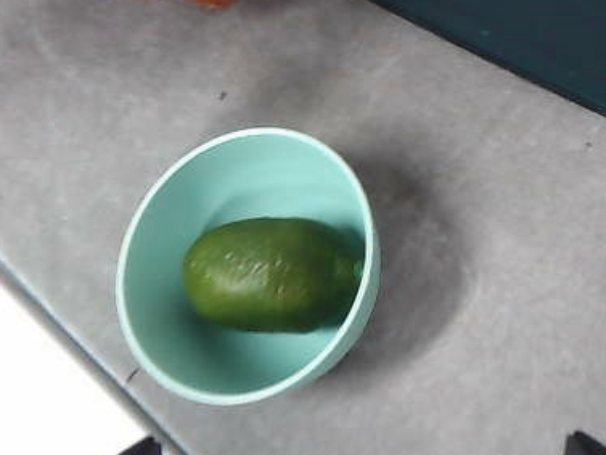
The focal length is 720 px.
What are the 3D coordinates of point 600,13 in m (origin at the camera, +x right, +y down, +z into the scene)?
(0.136, -0.098, 0.332)

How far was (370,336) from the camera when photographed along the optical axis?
13.05 inches

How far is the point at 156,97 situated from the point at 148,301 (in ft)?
0.492

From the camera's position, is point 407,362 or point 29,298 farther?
point 29,298

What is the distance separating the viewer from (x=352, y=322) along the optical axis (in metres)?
0.283

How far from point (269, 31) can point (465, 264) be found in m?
0.180

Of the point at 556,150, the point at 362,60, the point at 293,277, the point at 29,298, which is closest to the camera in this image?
the point at 293,277

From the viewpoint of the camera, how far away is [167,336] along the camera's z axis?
1.064 feet

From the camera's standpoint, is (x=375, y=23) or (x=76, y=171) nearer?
(x=375, y=23)

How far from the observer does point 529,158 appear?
0.327m

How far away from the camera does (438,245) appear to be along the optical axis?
1.090 feet

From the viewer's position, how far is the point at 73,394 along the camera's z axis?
0.389 meters

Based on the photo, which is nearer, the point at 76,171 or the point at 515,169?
the point at 515,169

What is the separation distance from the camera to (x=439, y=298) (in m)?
0.324

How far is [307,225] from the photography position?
0.317 m

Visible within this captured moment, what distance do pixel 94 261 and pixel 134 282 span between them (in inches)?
3.79

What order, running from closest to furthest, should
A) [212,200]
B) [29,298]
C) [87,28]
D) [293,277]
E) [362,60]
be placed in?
[293,277] → [212,200] → [362,60] → [29,298] → [87,28]

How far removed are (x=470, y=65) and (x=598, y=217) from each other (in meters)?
0.101

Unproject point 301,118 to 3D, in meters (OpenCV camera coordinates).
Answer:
(-0.001, -0.057, 0.387)

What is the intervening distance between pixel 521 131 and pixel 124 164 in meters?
0.222

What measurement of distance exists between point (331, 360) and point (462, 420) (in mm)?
62

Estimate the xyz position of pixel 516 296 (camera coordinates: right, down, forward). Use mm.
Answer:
(93, 30, 309)

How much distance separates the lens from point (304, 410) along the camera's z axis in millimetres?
334
